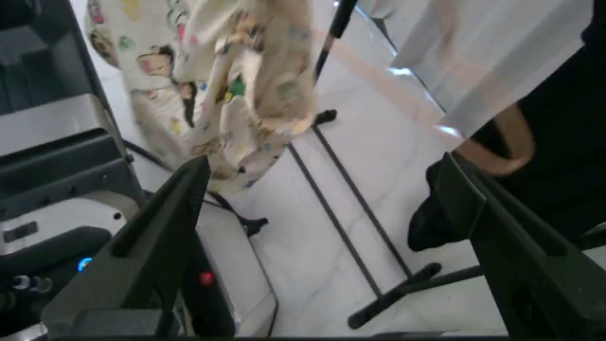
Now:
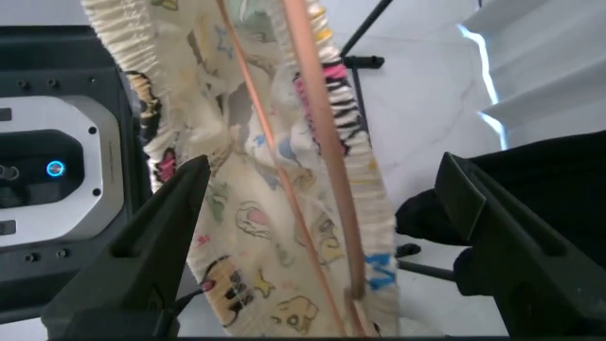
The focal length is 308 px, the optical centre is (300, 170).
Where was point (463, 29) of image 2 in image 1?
[392, 69]
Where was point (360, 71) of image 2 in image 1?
[320, 126]
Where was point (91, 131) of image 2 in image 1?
[116, 216]
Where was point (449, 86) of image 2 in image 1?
[400, 115]
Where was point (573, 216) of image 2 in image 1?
[554, 157]
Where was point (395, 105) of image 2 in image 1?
[362, 145]
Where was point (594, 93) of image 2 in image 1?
[516, 79]
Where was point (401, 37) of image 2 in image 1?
[344, 89]
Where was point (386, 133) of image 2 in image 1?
[365, 170]
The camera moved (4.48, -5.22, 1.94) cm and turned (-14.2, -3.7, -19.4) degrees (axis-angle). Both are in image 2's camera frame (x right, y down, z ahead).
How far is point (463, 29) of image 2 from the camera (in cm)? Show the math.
In image 1: (392, 69)
Lens distortion: small
Without the rotation = (392, 69) rotated by (14.2, 3.7, 19.4) degrees = (472, 20)
Parallax in x = 472 - 463 = 9 px, too small to triangulate
Depth: about 139.5 cm
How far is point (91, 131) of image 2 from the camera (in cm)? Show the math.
In image 1: (116, 216)
Lens distortion: small
Without the rotation = (116, 216) rotated by (14.2, 3.7, 19.4) degrees = (147, 81)
Parallax in x = 147 - 91 = 56 px
Pixels from centre = 147 - 300 = -153 px
Depth = (focal length * move right - pixels from centre * move ahead) / parallax = (308 * 4.48 - (-153) * 1.94) / 56 = (1379.84 - (-296.82)) / 56 = 1676.66 / 56 = 29.9 cm
